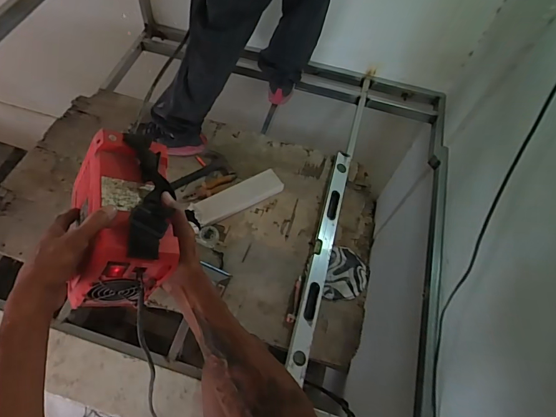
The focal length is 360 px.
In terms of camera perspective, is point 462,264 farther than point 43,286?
Yes

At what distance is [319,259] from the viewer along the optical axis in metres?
1.091

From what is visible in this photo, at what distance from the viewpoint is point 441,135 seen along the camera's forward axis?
1.474 metres

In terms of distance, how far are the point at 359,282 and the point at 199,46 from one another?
81.2cm

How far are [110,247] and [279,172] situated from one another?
0.911 m

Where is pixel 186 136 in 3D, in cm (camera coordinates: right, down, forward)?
(-30.8, -24.3, 120.2)

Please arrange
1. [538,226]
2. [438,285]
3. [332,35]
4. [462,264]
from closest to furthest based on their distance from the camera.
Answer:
[538,226] → [462,264] → [438,285] → [332,35]

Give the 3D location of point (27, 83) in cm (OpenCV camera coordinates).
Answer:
(-165.7, -82.4, 228.5)

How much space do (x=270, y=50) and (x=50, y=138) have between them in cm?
83.3

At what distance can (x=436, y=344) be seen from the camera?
0.988 metres

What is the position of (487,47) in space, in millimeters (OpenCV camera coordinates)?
(704, -545, 1290)

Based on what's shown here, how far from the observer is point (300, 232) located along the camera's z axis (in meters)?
1.158

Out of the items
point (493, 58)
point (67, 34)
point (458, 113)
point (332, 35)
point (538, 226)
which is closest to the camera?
point (538, 226)

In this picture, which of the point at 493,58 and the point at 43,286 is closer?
the point at 43,286

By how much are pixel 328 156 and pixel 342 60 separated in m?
0.550

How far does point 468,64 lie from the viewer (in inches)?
55.34

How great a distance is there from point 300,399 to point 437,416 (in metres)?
0.679

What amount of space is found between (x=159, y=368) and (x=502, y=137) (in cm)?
108.9

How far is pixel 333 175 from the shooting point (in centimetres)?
125.7

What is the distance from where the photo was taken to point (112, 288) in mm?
464

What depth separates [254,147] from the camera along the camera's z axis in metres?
1.306

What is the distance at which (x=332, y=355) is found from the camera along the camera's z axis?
99.1 cm

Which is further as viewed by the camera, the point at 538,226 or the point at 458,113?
the point at 458,113
